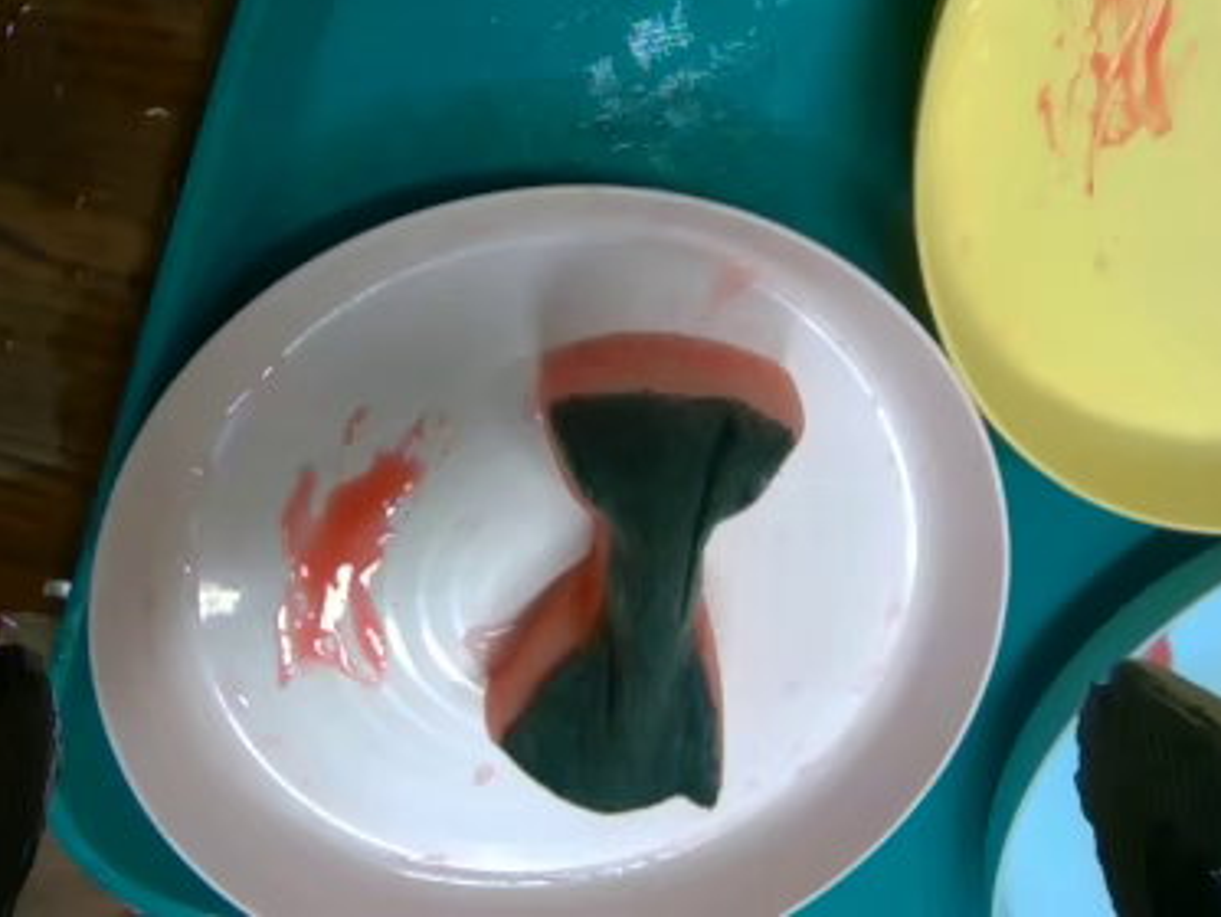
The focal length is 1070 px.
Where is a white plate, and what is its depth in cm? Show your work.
Position in the image: (332, 790)
Edge pixels: (99, 550), (1006, 550)
Apparent size = 1006 - 99 = 907 px
Physical size ~ 18.3 cm
Depth = focal length * physical size / apparent size = 1070 * 18.3 / 907 = 21.6 cm
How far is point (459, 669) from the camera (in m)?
0.236
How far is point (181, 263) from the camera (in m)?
0.193
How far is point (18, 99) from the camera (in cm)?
19.3
